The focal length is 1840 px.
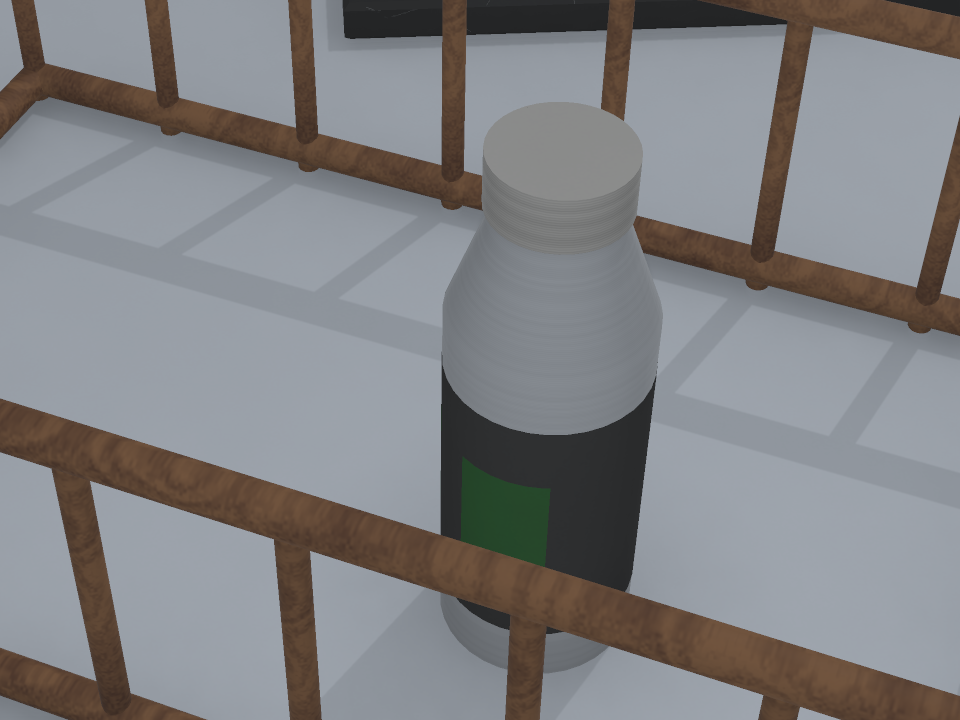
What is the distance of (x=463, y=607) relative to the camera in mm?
418

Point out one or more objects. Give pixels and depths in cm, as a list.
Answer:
- bottle (549, 365): 35.6 cm

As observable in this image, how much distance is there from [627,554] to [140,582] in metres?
0.12

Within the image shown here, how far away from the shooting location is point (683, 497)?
462 mm

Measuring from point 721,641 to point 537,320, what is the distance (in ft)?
0.25

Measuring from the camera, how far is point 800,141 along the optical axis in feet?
1.86

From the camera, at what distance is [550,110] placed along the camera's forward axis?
13.93 inches

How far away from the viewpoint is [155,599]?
436mm

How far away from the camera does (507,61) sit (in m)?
0.59

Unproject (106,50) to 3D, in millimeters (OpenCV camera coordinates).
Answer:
(-120, -100, 595)

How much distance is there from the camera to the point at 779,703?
0.31m

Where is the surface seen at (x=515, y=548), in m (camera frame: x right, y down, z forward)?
(0.008, 0.040, 0.393)

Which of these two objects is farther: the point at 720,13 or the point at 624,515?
the point at 720,13

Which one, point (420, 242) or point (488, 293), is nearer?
point (488, 293)

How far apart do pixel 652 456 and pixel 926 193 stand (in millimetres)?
140

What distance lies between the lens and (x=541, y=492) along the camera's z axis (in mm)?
379

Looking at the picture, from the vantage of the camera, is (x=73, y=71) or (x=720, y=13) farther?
(x=720, y=13)

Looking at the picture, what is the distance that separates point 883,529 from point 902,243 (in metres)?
0.11
